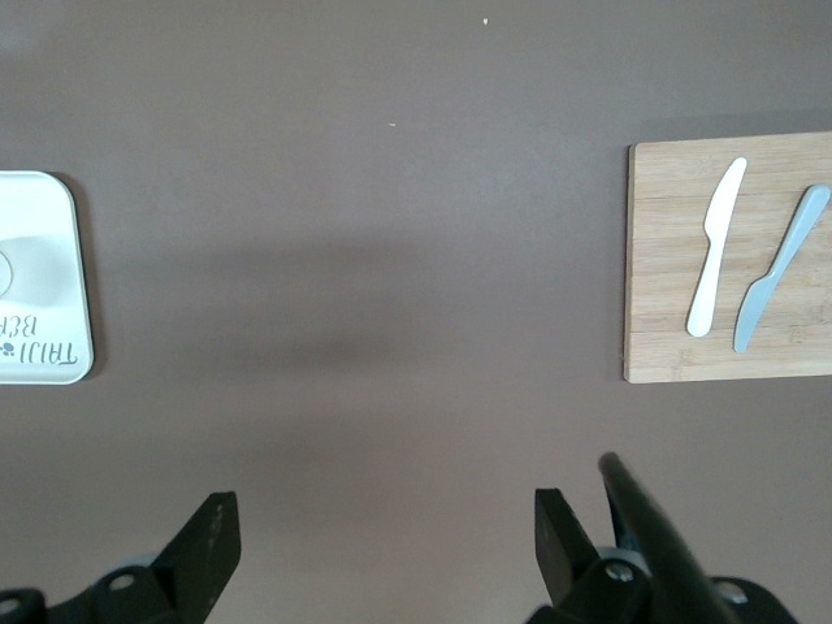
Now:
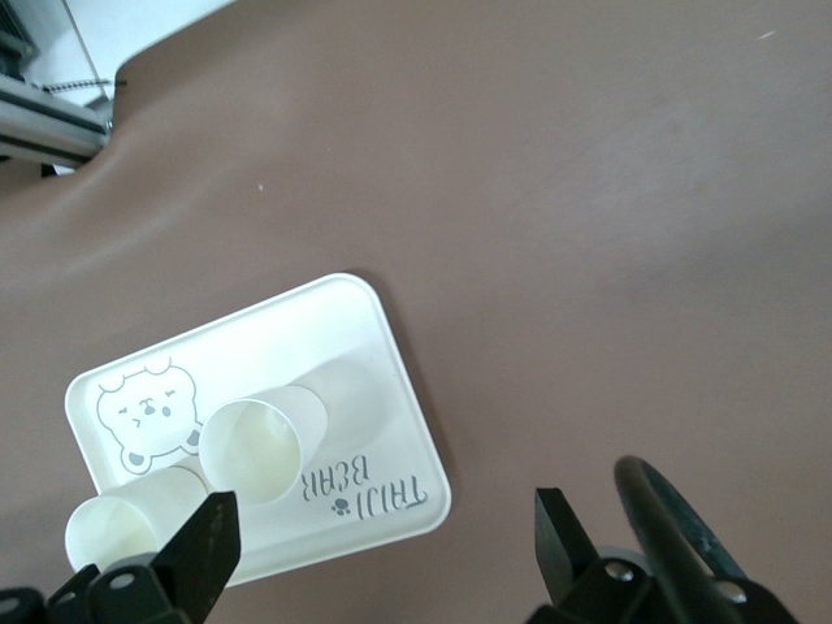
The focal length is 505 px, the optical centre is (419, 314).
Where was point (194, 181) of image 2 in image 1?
out of view
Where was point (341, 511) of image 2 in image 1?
[6, 352]
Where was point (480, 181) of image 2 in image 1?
[175, 144]
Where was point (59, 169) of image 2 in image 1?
out of view
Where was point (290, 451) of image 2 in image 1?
out of view
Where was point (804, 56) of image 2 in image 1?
[412, 147]
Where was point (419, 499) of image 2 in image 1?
[70, 361]
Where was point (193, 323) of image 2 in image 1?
out of view
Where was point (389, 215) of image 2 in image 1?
[100, 142]
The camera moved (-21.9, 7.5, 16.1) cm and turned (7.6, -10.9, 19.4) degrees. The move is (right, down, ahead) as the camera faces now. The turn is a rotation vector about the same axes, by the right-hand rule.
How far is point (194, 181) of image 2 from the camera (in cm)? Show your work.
In image 1: out of view, so can't triangulate
Depth by eye ≈ 41.9 cm
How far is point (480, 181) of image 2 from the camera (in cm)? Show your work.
In image 1: (175, 144)
Lens distortion: small
With the camera's turn undone = (175, 144) rotated by (-7.6, 10.9, -19.4) degrees = (261, 290)
Shift in x = 261 - 480 = -219 px
Pixels from centre = 261 - 419 = -158 px
Depth = (focal length * move right - pixels from centre * move ahead) / shift = (505 * (-21.9) - (-158) * 16.1) / (-219) = (-11059.5 - (-2543.8)) / (-219) = -8515.7 / (-219) = 38.9 cm
